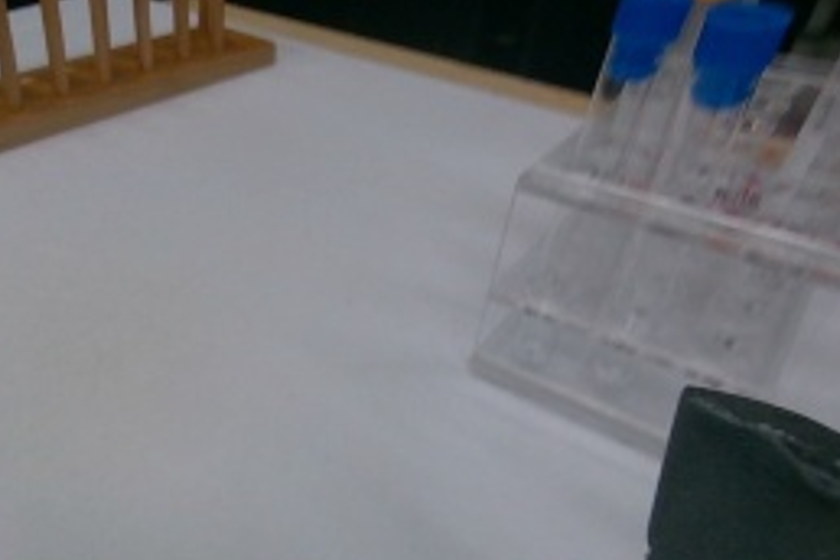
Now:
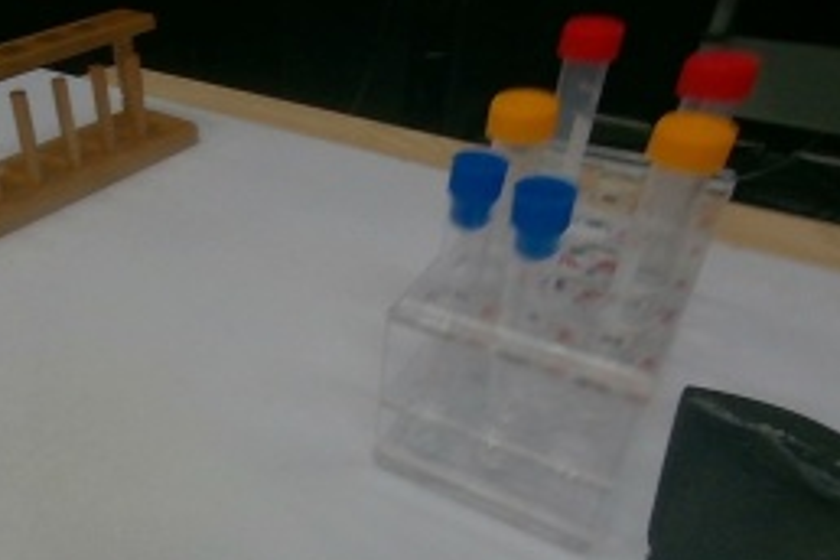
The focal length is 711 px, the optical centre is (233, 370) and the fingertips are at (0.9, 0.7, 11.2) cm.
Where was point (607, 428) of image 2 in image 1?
[776, 316]
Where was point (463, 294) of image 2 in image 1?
[613, 159]
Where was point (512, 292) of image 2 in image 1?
[677, 152]
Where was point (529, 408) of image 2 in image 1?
[675, 296]
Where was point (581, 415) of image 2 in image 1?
[744, 302]
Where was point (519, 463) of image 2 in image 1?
[642, 373]
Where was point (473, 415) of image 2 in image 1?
[602, 307]
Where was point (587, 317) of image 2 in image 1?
[767, 185]
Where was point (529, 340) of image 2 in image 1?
[691, 210]
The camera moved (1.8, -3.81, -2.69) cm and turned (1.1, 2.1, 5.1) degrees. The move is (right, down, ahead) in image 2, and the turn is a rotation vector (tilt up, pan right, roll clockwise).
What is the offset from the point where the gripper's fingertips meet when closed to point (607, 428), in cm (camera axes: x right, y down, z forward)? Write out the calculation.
Same point in image 1: (776, 316)
Lens distortion: small
With the camera's turn undone = (776, 316) rotated by (-1.1, -2.1, -5.1) degrees = (729, 285)
Parallax in y = 285 − 428 = -143 px
Pixels from centre = 285 − 370 = -85 px
Depth = (focal length × move down − pixels from centre × move ahead) / parallax = (711 × (-3.81) − (-85) × (-2.69)) / (-143) = (-2708.91 − 228.65) / (-143) = -2937.56 / (-143) = 20.5 cm
Right of the camera = (x − centre x) × depth / focal length = (607 − 233) × 20.5 / 711 = 10.8 cm
Down from the camera = (y − centre y) × depth / focal length = (428 − 370) × 20.5 / 711 = 1.7 cm
From the fingertips = (right, down, depth) − fingertips = (10.8, 1.7, 20.5) − (0.9, 0.7, 11.2) = (9.9, 1.0, 9.3) cm
Between the fingers? no
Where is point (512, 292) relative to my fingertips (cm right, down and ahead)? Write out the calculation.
Same point in image 1: (677, 152)
Lens distortion: small
With the camera's turn undone = (677, 152) rotated by (-1.1, -2.1, -5.1) degrees = (619, 135)
Parallax in y = 135 − 292 = -157 px
Pixels from centre = 135 − 370 = -235 px
Depth = (focal length × move down − pixels from centre × move ahead) / parallax = (711 × (-3.81) − (-235) × (-2.69)) / (-157) = (-2708.91 − 632.15) / (-157) = -3341.06 / (-157) = 21.3 cm
Right of the camera = (x − centre x) × depth / focal length = (512 − 233) × 21.3 / 711 = 8.4 cm
Down from the camera = (y − centre y) × depth / focal length = (292 − 370) × 21.3 / 711 = -2.3 cm
From the fingertips = (right, down, depth) − fingertips = (8.4, -2.3, 21.3) − (0.9, 0.7, 11.2) = (7.5, -3.0, 10.1) cm
Between the fingers? no
